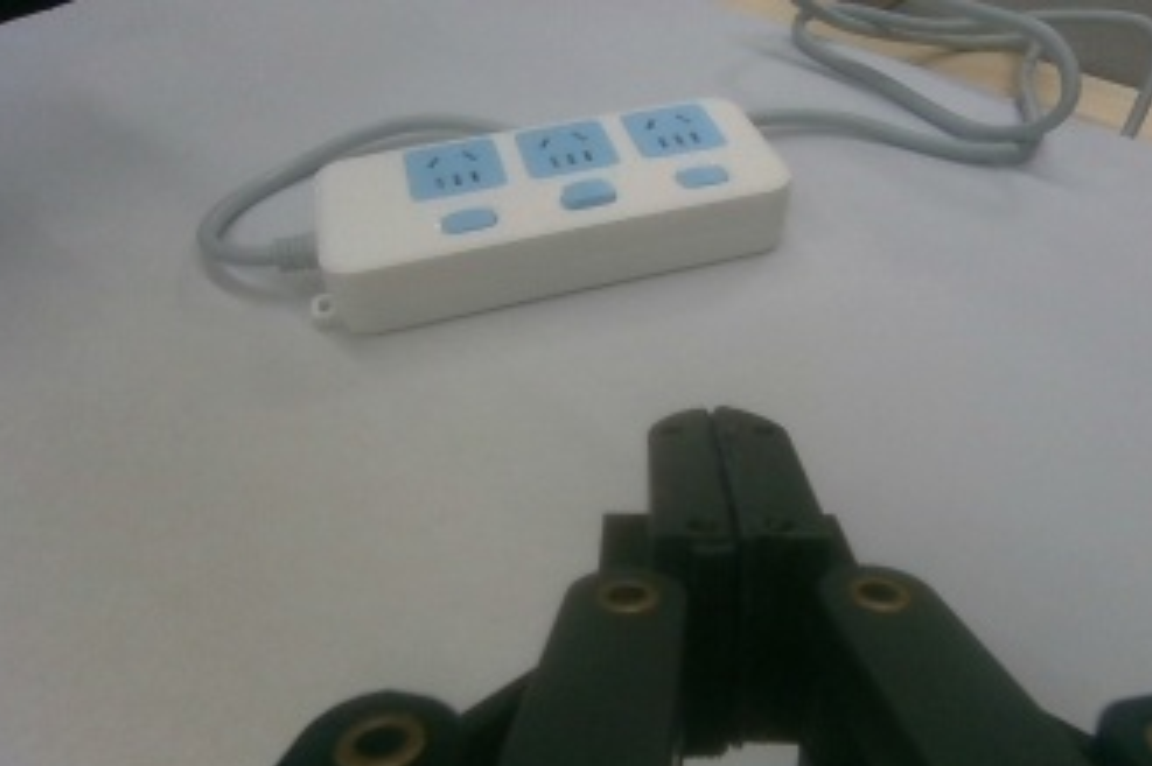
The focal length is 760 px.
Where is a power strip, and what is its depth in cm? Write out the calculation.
Location: (512, 218)
Edges: (321, 252), (787, 172)
Size in the image = √((787 - 321)² + (252 - 172)²) = 473 px
Actual size ≈ 16.3 cm
Depth = focal length · actual size / size in the image = 760 · 16.3 / 473 = 26.2 cm
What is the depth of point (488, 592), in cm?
20.1
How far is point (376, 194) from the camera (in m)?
0.267
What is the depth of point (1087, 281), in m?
0.280
